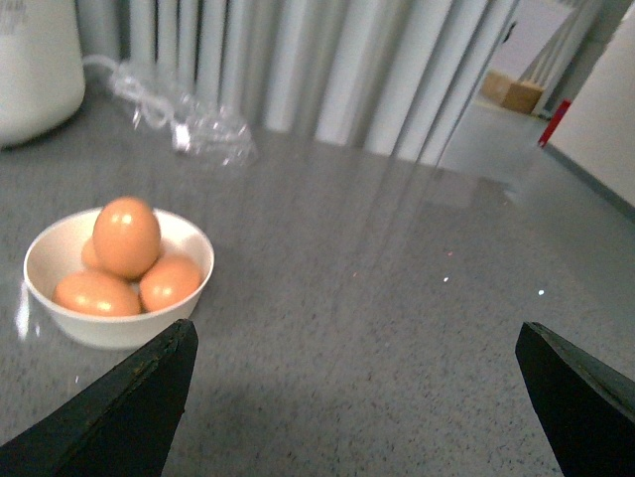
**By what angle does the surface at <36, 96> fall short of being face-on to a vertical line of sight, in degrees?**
~88°

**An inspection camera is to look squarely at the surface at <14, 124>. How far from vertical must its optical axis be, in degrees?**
~76°

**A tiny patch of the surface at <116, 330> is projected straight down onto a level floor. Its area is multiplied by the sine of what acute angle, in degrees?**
~16°

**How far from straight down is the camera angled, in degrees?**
~57°

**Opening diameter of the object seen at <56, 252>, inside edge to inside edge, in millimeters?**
~112 millimetres

